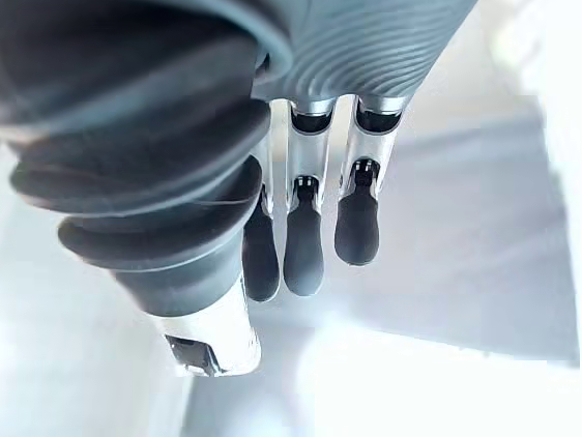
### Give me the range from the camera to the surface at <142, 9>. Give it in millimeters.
39 millimeters, roughly.

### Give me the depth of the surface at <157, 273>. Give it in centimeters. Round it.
It's about 7 centimeters away.

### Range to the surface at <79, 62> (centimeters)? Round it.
Around 4 centimeters.

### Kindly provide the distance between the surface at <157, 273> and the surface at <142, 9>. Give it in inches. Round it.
Around 2 inches, point to point.

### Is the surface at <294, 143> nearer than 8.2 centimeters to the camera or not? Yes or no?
no

